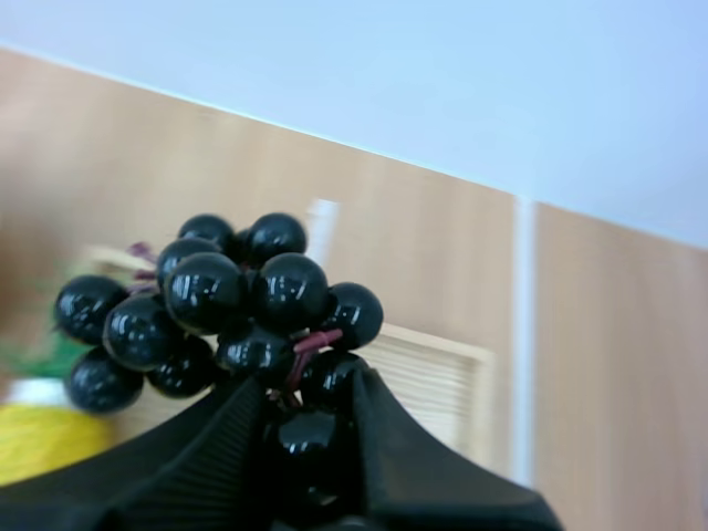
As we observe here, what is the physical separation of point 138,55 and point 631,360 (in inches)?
18.08

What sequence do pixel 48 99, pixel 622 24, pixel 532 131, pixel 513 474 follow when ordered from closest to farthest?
pixel 622 24, pixel 513 474, pixel 532 131, pixel 48 99

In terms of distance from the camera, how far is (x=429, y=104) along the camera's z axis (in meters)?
0.31

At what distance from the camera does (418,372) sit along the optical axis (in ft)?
0.94

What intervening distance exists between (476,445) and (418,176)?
0.21 meters

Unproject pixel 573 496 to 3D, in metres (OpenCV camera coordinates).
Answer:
(0.141, 0.148, 0.278)

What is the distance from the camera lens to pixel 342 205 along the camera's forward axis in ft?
1.11

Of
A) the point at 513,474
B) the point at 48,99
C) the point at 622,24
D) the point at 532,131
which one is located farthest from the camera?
the point at 48,99

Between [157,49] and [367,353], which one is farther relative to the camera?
[157,49]

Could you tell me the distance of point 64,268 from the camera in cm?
28.2

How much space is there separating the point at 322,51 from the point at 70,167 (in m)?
0.20

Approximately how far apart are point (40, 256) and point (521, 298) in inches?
13.48

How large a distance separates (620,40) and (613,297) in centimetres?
19.7

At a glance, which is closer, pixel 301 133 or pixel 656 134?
pixel 656 134

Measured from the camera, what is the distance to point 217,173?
1.090ft

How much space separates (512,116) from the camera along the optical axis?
0.976ft

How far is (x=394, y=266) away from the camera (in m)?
0.33

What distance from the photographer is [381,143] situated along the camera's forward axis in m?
0.36

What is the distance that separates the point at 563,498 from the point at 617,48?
27.5cm

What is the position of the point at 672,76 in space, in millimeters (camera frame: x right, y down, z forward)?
(180, -110, 245)

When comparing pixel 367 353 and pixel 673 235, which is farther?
pixel 673 235

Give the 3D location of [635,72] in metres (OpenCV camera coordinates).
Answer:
(0.162, -0.114, 0.248)

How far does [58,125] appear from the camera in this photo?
0.33 meters
